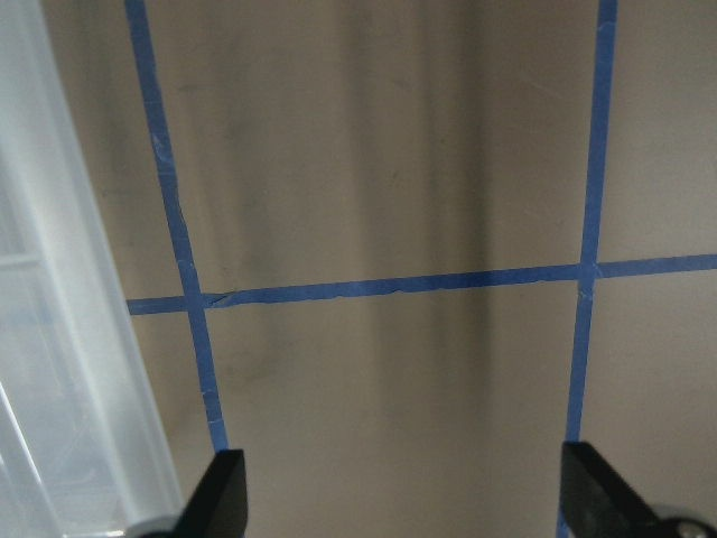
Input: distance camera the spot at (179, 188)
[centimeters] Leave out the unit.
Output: 29
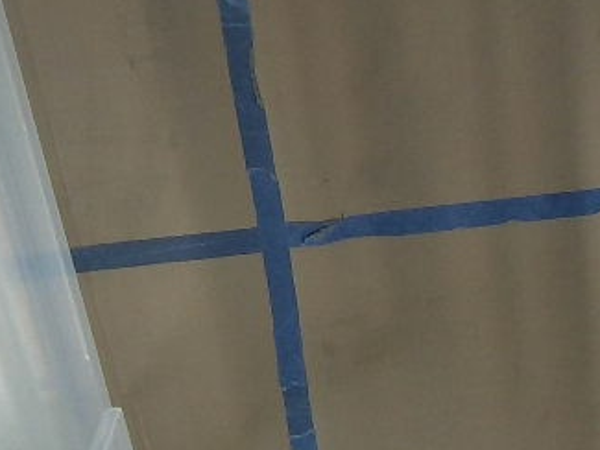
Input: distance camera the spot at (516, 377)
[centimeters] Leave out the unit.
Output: 33
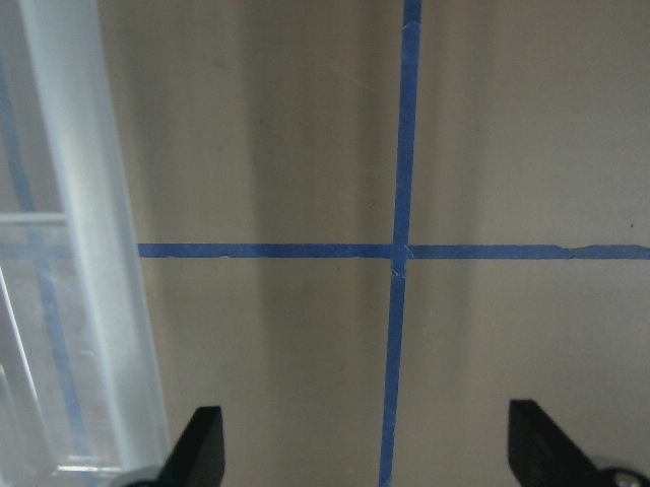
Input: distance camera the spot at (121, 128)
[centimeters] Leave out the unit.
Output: 29
